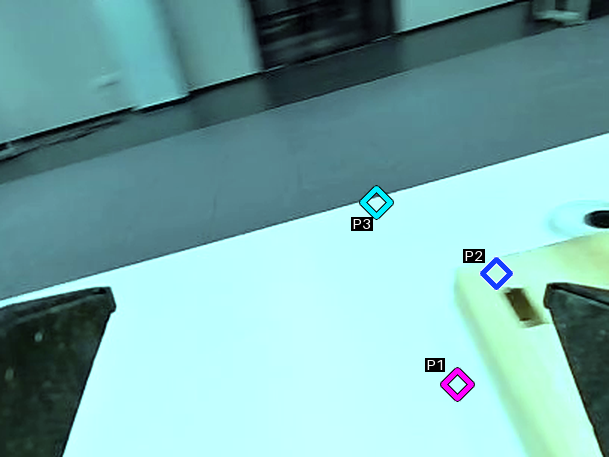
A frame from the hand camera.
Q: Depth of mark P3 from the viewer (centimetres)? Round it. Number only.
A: 51
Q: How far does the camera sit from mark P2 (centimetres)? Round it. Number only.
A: 30
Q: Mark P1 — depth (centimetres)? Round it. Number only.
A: 25
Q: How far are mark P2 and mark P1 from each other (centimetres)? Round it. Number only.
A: 9
